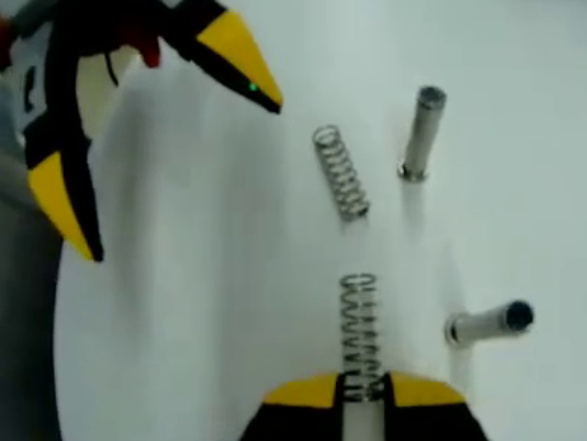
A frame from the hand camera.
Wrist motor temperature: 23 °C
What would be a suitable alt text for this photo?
A gripper holds a coiled spring near another spring and two metal cylinders, with a second gripper open nearby.
Let me know the depth of the pin seen at (489, 323). Roughly is fine. Don't use digits.
Eight centimetres
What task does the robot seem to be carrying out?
It seems to be picking up or handling small metal parts on a table.
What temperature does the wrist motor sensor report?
23 °C
Farther one, the surface at (389, 0) or the surface at (171, 241)?
The surface at (389, 0)
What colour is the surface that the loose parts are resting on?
White or pale grey
Which is nearest the camera out of the surface at (167, 87) and the surface at (584, 202)?
The surface at (584, 202)
